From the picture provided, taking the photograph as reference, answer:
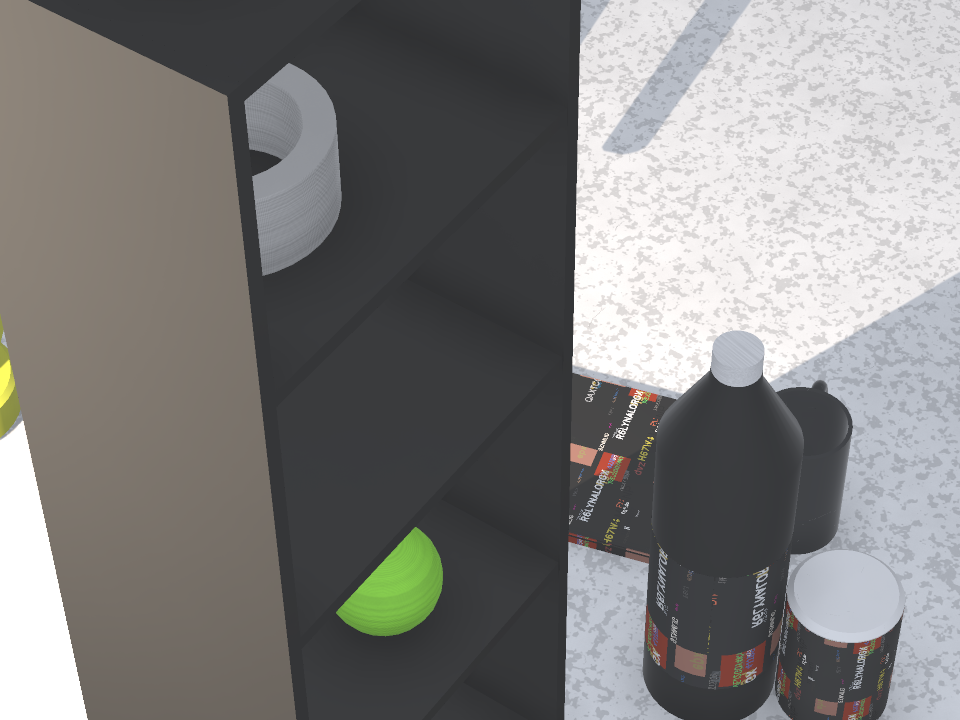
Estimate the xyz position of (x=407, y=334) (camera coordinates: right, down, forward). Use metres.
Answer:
(-0.040, -0.014, 1.381)

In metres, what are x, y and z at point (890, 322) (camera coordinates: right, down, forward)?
(0.309, -0.028, 1.892)

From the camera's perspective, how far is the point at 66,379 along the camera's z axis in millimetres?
1197

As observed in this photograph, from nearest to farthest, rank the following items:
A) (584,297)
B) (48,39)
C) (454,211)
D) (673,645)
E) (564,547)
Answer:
1. (48,39)
2. (454,211)
3. (564,547)
4. (673,645)
5. (584,297)

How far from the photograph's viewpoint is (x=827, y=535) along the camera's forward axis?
1.74 metres

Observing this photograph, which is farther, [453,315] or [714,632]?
[714,632]

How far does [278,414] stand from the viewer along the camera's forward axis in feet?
4.40

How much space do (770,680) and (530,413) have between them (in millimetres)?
330

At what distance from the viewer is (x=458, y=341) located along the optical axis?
1.38m

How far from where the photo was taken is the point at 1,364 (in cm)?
182.5

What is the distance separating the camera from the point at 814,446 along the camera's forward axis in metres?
1.75

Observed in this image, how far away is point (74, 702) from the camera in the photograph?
1.66 metres

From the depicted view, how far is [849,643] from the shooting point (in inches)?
61.37

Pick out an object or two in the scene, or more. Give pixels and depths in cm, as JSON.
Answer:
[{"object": "can", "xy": [839, 637], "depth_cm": 155.8}]

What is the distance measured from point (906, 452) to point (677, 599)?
0.31 m

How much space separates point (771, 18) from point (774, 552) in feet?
2.41

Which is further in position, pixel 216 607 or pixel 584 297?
pixel 584 297

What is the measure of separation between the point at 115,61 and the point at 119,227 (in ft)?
0.33
